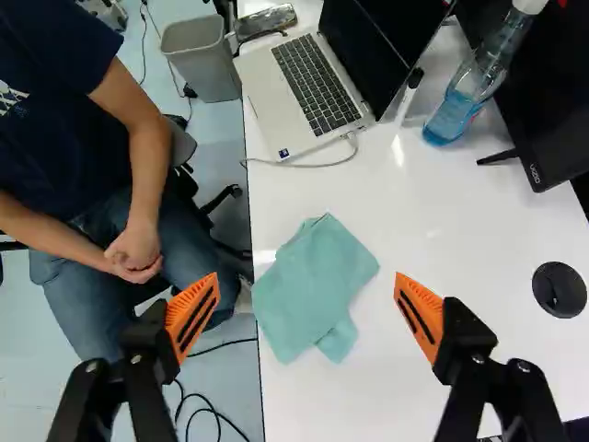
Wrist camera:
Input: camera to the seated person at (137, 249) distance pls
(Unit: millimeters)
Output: 455 mm
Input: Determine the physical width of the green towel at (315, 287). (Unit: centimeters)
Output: 16.2 cm
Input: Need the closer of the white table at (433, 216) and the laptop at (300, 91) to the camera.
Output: The white table
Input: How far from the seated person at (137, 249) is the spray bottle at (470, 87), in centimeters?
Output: 65.8 cm
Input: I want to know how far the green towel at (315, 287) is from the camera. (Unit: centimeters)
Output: 36.3 cm
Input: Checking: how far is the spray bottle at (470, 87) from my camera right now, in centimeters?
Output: 32.1 cm
